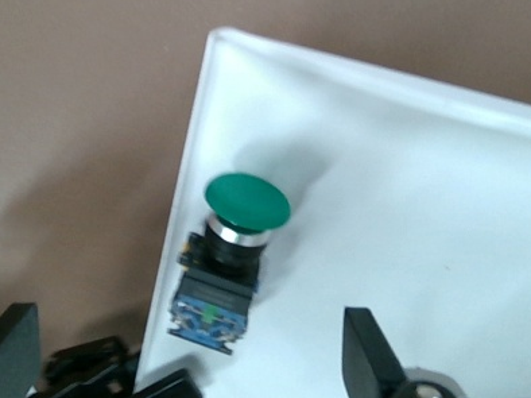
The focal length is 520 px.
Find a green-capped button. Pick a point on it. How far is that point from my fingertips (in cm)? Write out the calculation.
Where the fingertips would meet: pixel (195, 320), depth ~ 16.4 cm
Green-capped button: pixel (245, 201), depth ~ 23.8 cm
Forward = object depth - fingertip depth = 23.8 - 16.4 = 7.4 cm
Right of the fingertips ~ 1.8 cm
Down from the fingertips ~ -2.7 cm
Distance = sqrt(forward**2 + right**2 + down**2) = sqrt(7.4**2 + 1.8**2 + (-2.7)**2) = 8.1 cm
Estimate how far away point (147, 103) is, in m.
0.325
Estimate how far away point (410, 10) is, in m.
0.287
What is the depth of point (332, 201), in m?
0.246
